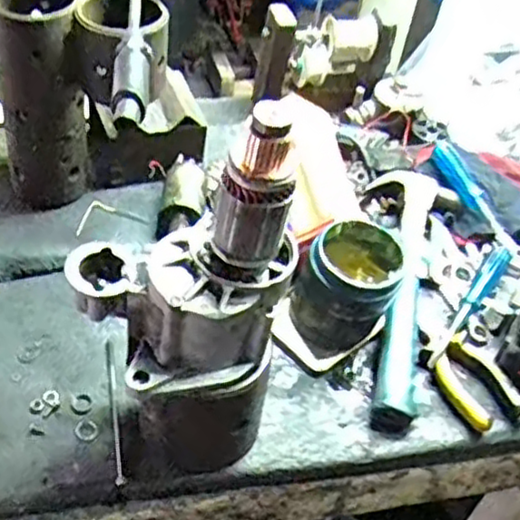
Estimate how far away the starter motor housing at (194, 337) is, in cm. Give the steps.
Endpoints: (182, 227), (182, 474)
Physical size ~ 20.5 cm
Size in pixels = 474 - 227 = 247 px
Focal length ~ 710 px
Depth = focal length * physical size / size in pixels = 710 * 20.5 / 247 = 58.9 cm
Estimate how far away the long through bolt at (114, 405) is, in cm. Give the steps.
Endpoints: (109, 339), (120, 488)
Physical size ~ 14.0 cm
Size in pixels = sqrt((120 - 109)**2 + (488 - 339)**2) = 149 px
Depth = focal length * physical size / size in pixels = 710 * 14.0 / 149 = 66.7 cm
